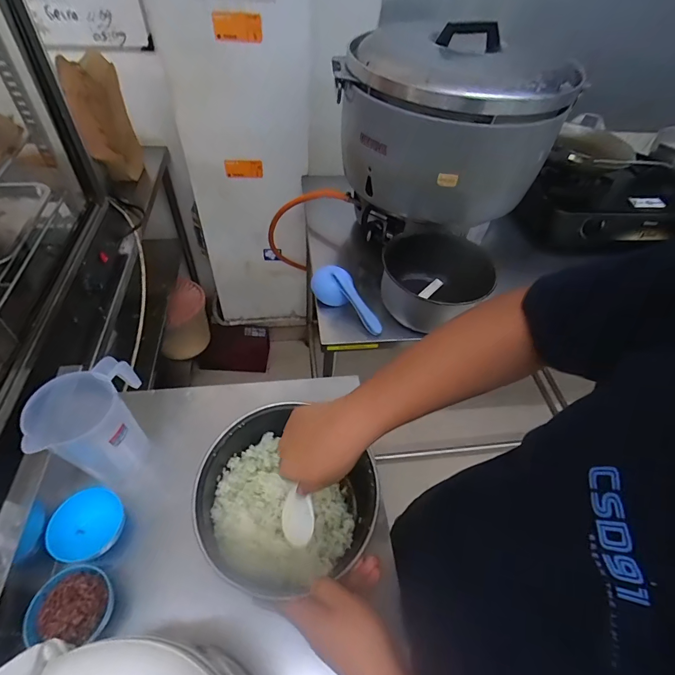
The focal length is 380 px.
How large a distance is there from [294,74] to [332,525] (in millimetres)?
1062

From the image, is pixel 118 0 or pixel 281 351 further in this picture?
pixel 281 351

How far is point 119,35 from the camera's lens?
42.37 inches

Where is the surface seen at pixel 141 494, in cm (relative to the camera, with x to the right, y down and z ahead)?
(-32.0, 25.6, 61.7)

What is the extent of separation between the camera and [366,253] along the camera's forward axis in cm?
108.7

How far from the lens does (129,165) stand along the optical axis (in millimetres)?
1132

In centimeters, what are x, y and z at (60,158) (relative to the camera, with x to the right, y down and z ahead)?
(-55.9, -36.2, 76.3)

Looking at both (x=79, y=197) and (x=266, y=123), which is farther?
(x=266, y=123)

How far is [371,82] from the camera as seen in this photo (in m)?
0.70

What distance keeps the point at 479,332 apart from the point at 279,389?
427 millimetres

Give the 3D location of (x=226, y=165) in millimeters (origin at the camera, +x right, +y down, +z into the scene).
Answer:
(-355, -547, 1204)

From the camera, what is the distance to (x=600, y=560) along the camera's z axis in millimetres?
207

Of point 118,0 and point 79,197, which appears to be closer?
point 79,197

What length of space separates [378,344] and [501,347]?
1.476 feet

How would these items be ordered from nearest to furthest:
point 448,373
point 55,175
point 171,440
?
point 448,373 < point 171,440 < point 55,175

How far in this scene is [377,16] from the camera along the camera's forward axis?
1097 millimetres

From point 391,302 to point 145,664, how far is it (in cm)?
66.0

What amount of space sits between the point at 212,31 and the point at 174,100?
0.22 metres

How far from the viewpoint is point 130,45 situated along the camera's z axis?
1.10 metres

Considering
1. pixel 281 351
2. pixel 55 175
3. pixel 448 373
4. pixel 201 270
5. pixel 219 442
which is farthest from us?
pixel 281 351

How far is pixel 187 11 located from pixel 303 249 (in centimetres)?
73.6

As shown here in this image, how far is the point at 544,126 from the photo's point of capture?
27.04 inches

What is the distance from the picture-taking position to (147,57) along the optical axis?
112.0 centimetres
